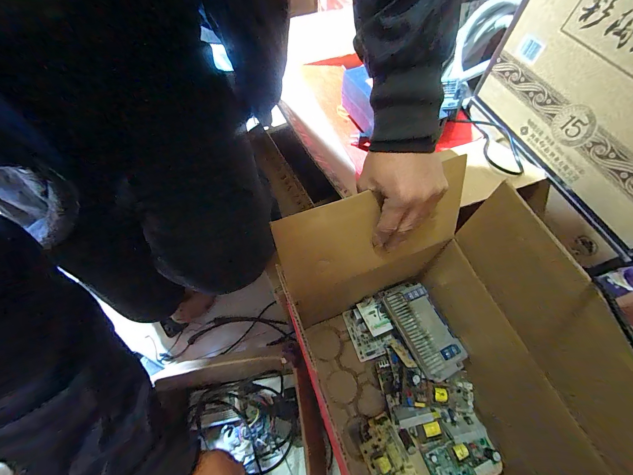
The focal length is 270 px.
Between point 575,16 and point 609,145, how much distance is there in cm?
18.1

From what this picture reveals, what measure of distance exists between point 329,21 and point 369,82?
0.516 meters

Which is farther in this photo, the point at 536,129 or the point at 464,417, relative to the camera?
the point at 464,417

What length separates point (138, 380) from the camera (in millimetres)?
295

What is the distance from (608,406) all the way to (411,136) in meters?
0.343

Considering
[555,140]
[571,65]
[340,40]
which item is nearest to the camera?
[571,65]

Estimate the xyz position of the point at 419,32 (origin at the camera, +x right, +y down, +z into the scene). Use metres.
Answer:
(0.094, -0.189, 0.249)

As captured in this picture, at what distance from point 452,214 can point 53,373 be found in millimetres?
482

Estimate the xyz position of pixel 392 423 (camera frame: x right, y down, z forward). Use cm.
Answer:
(14.3, 35.0, 51.0)

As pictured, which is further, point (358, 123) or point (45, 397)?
point (358, 123)

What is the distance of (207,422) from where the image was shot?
488 mm

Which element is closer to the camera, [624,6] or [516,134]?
[624,6]

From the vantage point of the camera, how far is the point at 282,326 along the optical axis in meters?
0.644

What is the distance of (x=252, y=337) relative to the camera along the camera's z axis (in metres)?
0.621

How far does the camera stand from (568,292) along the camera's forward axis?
0.908 feet

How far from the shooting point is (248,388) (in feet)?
1.717

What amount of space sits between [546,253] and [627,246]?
8.40 inches

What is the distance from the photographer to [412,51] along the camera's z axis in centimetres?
25.8

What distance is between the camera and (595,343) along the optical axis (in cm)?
26.9

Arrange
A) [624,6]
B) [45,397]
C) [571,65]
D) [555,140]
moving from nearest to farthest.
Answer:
1. [45,397]
2. [624,6]
3. [571,65]
4. [555,140]

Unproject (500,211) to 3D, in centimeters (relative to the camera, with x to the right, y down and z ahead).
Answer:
(22.4, -3.2, 33.0)

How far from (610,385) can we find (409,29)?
0.397m

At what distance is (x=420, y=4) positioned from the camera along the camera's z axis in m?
0.241
